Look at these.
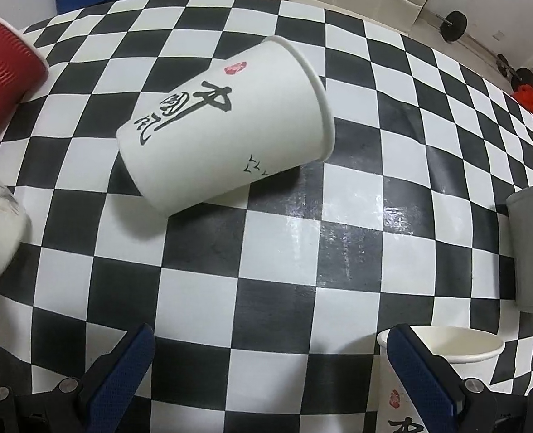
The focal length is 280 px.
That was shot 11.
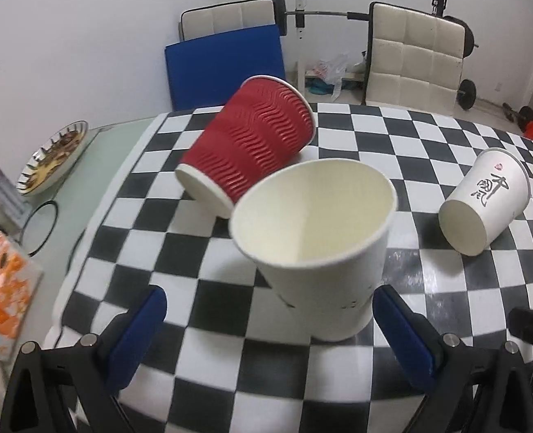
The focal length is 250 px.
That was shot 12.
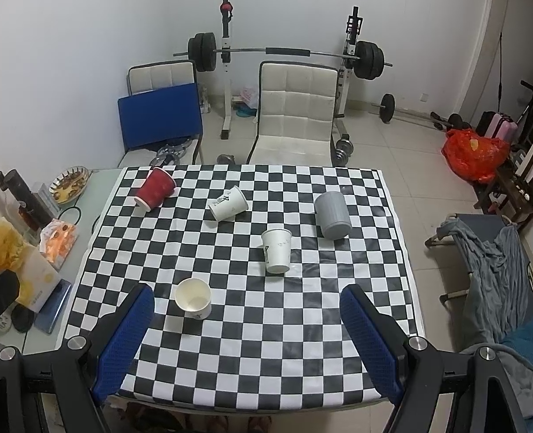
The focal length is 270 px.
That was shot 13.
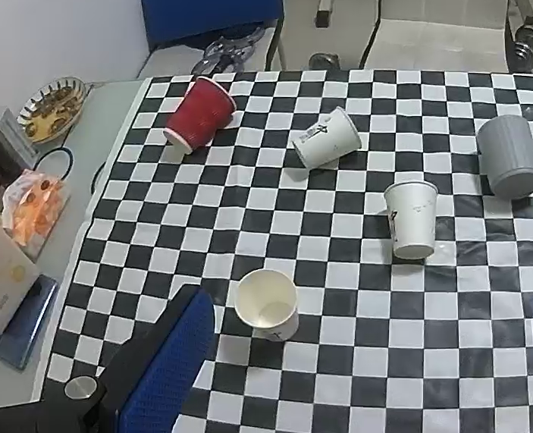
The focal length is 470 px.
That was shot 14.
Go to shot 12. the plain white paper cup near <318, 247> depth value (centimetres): 13.6
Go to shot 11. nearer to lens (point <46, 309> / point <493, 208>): point <46, 309>
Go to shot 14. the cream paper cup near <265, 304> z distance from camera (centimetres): 54.4
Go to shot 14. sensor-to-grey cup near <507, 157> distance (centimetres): 57.9
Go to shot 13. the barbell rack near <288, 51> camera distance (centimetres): 176.7
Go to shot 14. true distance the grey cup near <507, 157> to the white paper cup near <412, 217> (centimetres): 16.6
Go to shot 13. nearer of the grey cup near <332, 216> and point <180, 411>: point <180, 411>
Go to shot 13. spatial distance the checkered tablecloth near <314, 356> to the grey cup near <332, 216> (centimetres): 33.2
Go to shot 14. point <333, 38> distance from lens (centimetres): 194.9
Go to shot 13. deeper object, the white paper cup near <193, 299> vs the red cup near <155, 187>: red cup
